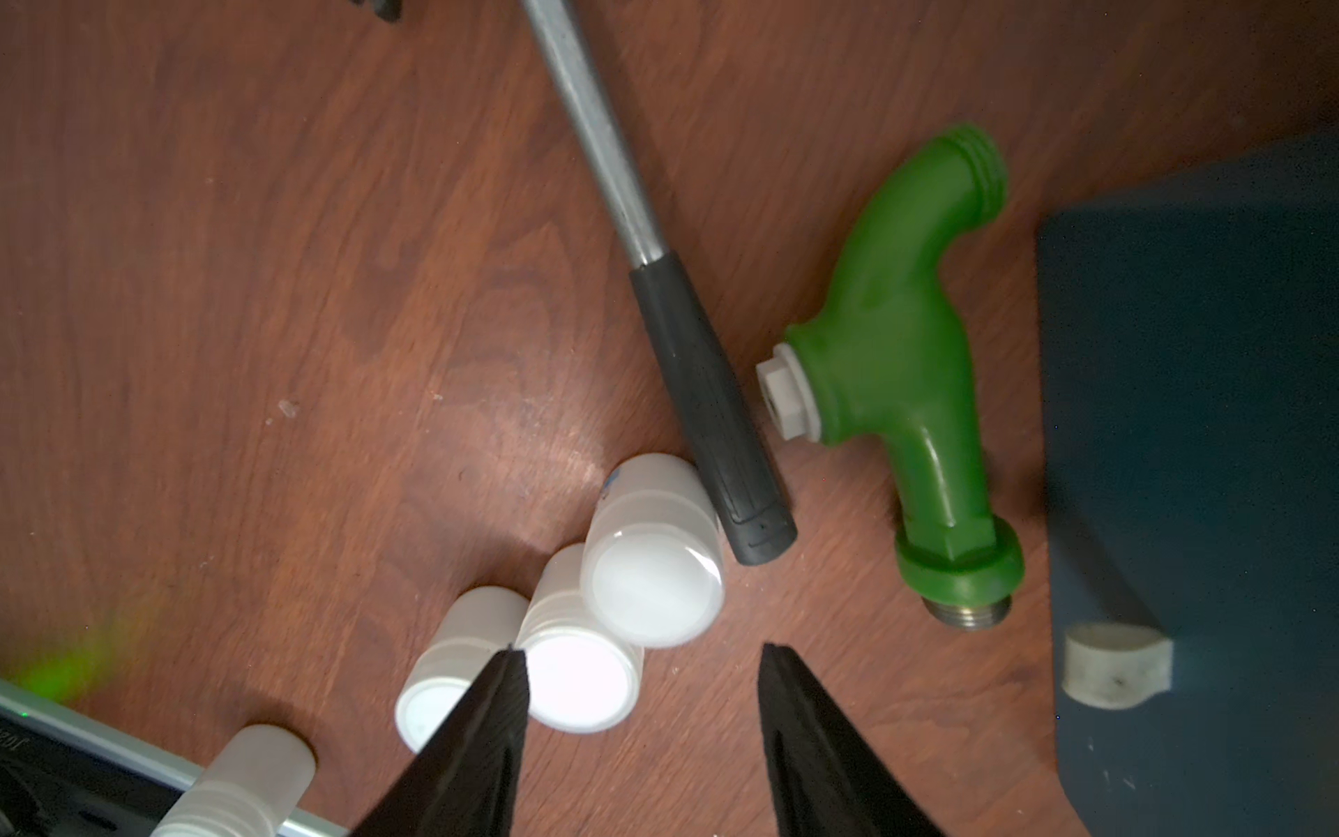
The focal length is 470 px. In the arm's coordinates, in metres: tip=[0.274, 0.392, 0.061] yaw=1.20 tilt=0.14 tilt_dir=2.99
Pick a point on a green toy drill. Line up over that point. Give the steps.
Green toy drill: pixel (891, 375)
Spot straight below the gripper: (657, 618)
Offset right in the image ≈ 0.051 m
Offset up in the image ≈ 0.053 m
Image right, in the arm's axes = (cos(yaw), sin(yaw)) = (cos(1.20), sin(1.20)) = (0.362, 0.932)
Image up, in the arm's axes = (-sin(yaw), cos(yaw)) = (-0.932, 0.362)
Move = offset right × image right + offset up × image up = 0.051 × (0.362, 0.932) + 0.053 × (-0.932, 0.362) = (-0.031, 0.067) m
Target = tip + move = (0.274, 0.392) + (-0.031, 0.067) = (0.243, 0.459) m
Distance to move = √((-0.031)² + 0.067²) = 0.074 m
Lined up already (within 0.02 m)? 0.074 ≥ 0.02, so no
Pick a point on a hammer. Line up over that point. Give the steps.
Hammer: pixel (695, 390)
Spot straight below the gripper: (657, 618)
Offset right in the image ≈ 0.009 m
Offset up in the image ≈ 0.046 m
Image right, in the arm's axes = (cos(yaw), sin(yaw)) = (cos(1.20), sin(1.20)) = (0.362, 0.932)
Image up, in the arm's axes = (-sin(yaw), cos(yaw)) = (-0.932, 0.362)
Move = offset right × image right + offset up × image up = 0.009 × (0.362, 0.932) + 0.046 × (-0.932, 0.362) = (-0.040, 0.025) m
Target = tip + move = (0.274, 0.392) + (-0.040, 0.025) = (0.234, 0.417) m
Distance to move = √((-0.040)² + 0.025²) = 0.047 m
Lined up already (within 0.02 m)? 0.047 ≥ 0.02, so no
